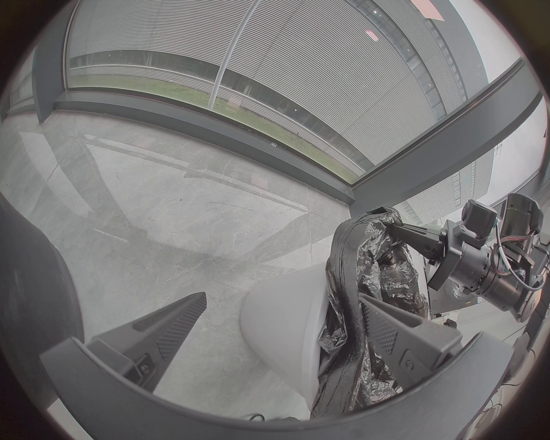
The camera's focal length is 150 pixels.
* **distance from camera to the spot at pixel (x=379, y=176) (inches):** 21.6
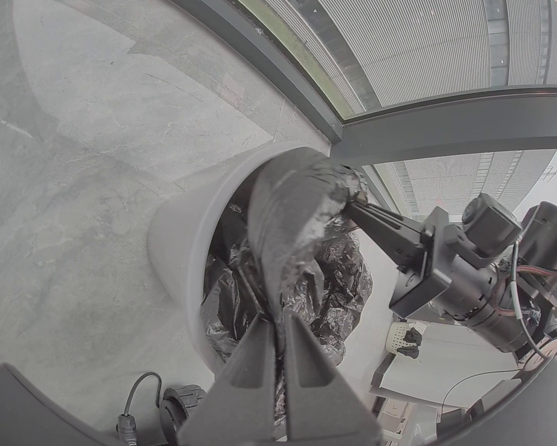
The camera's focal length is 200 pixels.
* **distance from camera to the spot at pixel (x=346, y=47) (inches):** 15.1
